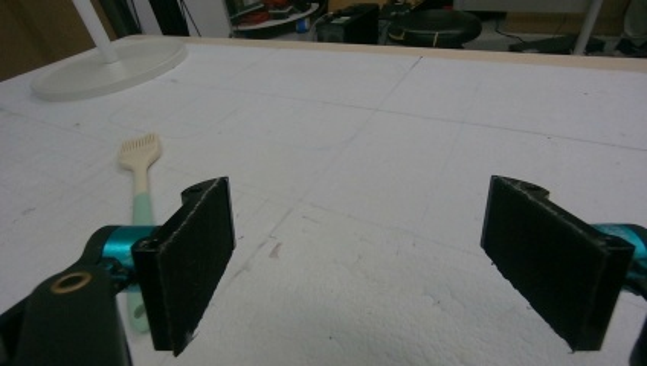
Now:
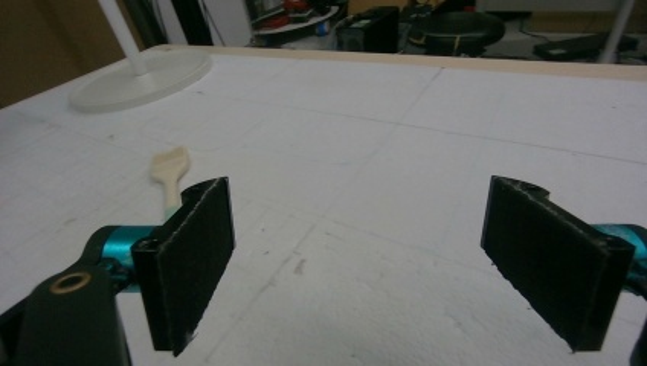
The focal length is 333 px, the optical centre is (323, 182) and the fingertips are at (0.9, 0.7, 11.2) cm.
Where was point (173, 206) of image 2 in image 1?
[144, 194]
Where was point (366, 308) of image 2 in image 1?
[344, 290]
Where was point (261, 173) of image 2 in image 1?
[236, 159]
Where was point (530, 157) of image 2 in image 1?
[507, 141]
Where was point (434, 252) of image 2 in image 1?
[412, 232]
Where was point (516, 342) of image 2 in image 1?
[495, 318]
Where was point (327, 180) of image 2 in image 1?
[304, 165]
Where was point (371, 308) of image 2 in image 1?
[349, 290]
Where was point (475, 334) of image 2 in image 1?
[454, 312]
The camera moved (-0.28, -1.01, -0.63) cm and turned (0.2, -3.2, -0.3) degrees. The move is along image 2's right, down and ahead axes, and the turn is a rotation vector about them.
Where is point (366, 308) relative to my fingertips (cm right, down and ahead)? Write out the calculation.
Same point in image 1: (344, 290)
Lens distortion: small
Without the rotation = (344, 290) rotated by (-0.2, 3.2, 0.3) degrees = (362, 292)
Parallax in y = 292 − 308 = -16 px
Pixels from centre = 292 − 182 = 110 px
Depth = (focal length × move down − pixels from centre × move ahead) ÷ parallax = (333 × (-1.01) − 110 × (-0.63)) ÷ (-16) = (-336.33 − (-69.3)) ÷ (-16) = -267.03 ÷ (-16) = 16.7 cm
Right of the camera = (x − centre x) × depth ÷ focal length = (366 − 323) × 16.7 ÷ 333 = 2.2 cm
Down from the camera = (y − centre y) × depth ÷ focal length = (308 − 182) × 16.7 ÷ 333 = 6.3 cm
From the fingertips = (right, down, depth) − fingertips = (2.2, 6.3, 16.7) − (0.9, 0.7, 11.2) = (1.3, 5.6, 5.5) cm
Between the fingers? no
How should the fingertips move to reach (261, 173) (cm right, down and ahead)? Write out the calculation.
Same point in image 1: (236, 159)
Lens distortion: small
Without the rotation = (236, 159) rotated by (-0.2, 3.2, 0.3) degrees = (256, 160)
Parallax in y = 160 − 173 = -13 px
Pixels from centre = 160 − 182 = -22 px
Depth = (focal length × move down − pixels from centre × move ahead) ÷ parallax = (333 × (-1.01) − (-22) × (-0.63)) ÷ (-13) = (-336.33 − 13.86) ÷ (-13) = -350.19 ÷ (-13) = 26.9 cm
Right of the camera = (x − centre x) × depth ÷ focal length = (261 − 323) × 26.9 ÷ 333 = -5.0 cm
Down from the camera = (y − centre y) × depth ÷ focal length = (173 − 182) × 26.9 ÷ 333 = -0.7 cm
From the fingertips = (right, down, depth) − fingertips = (-5.0, -0.7, 26.9) − (0.9, 0.7, 11.2) = (-5.9, -1.4, 15.7) cm
Between the fingers? no
